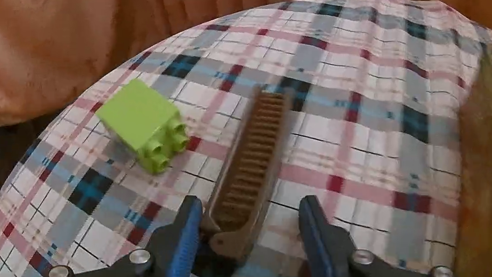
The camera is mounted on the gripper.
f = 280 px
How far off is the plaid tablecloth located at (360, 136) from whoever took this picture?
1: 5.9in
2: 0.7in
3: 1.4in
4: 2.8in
1
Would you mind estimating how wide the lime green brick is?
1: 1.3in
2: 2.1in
1
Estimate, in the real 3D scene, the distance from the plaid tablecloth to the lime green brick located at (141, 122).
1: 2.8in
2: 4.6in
2
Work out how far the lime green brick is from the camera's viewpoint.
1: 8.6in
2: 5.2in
2
